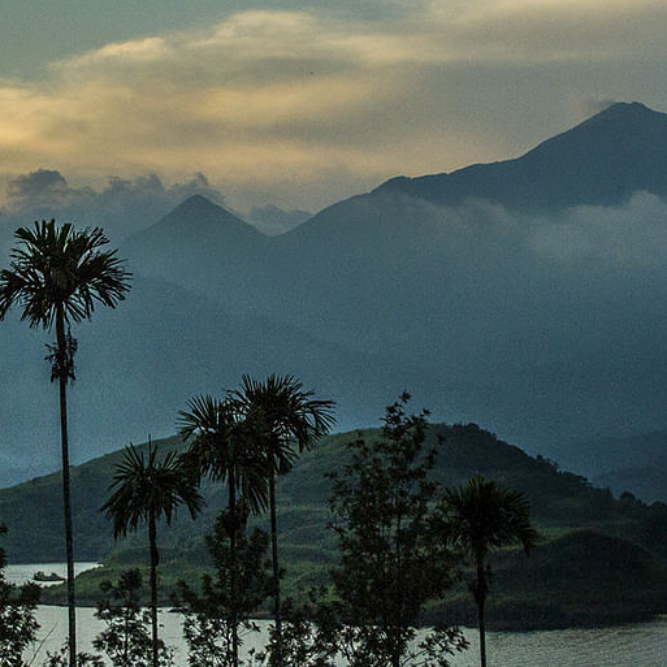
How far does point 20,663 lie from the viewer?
4449 cm

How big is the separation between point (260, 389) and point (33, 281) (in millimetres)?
16109

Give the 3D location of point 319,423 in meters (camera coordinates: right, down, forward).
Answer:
(-0.59, 3.61, 52.87)

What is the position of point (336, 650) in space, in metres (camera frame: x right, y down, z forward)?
(0.09, 15.36, 64.01)

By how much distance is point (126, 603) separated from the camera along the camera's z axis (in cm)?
7084

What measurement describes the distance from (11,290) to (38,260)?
1.41 m

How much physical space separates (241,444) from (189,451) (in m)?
3.68

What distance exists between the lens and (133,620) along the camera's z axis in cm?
7032

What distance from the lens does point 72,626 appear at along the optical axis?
4812 cm

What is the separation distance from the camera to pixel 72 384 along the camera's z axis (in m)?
45.1

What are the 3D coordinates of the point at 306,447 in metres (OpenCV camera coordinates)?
(-1.17, 4.81, 55.33)

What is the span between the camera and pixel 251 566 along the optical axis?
6485cm

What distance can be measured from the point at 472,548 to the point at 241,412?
12879 millimetres

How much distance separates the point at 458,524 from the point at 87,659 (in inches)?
1346

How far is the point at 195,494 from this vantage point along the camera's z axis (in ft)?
201

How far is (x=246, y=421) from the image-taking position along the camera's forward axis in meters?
54.4

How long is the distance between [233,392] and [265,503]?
5140 millimetres

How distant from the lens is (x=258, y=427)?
53.9 m
